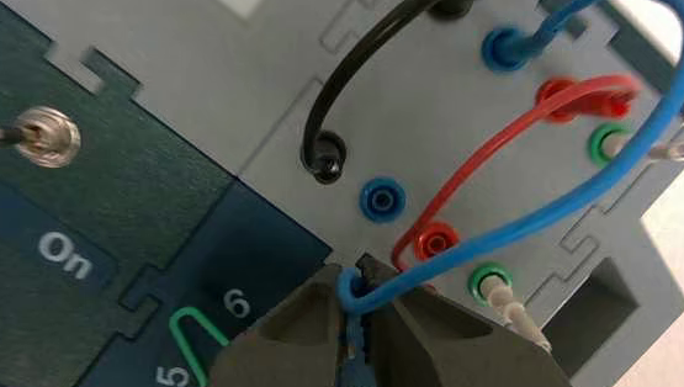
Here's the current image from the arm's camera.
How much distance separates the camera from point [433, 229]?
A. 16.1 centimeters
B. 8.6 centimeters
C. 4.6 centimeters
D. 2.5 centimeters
A.

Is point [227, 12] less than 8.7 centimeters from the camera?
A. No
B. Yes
A.

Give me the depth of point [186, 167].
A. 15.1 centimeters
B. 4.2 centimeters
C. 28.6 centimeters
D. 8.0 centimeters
A.

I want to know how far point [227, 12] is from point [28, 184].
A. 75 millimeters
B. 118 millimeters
A.

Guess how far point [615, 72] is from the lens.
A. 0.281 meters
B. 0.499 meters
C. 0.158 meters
C.

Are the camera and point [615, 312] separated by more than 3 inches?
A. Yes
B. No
A.

